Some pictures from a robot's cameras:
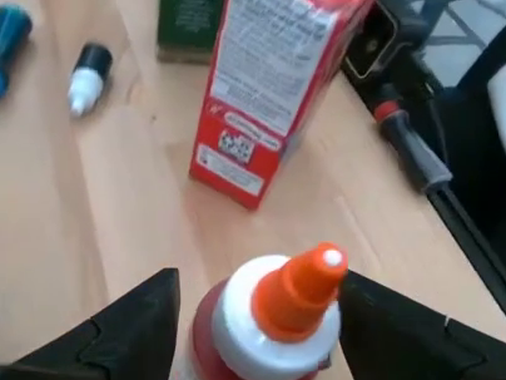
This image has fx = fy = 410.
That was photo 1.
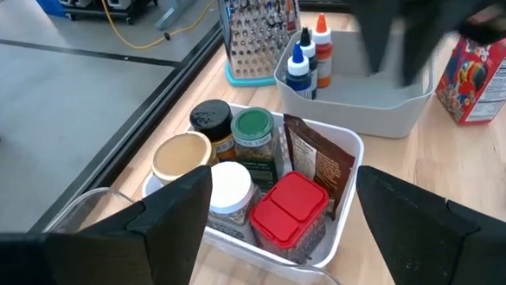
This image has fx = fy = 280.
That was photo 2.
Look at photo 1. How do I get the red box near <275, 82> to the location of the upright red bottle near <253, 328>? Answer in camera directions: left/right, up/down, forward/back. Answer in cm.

1.3 cm left, 7.4 cm down, 6.2 cm back.

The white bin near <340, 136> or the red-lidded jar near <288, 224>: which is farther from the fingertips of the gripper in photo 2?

The white bin.

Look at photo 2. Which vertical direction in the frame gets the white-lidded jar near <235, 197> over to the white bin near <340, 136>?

Up.

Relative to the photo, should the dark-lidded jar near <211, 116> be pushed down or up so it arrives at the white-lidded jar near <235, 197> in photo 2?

Down.

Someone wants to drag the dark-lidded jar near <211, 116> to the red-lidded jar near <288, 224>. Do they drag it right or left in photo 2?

Right.

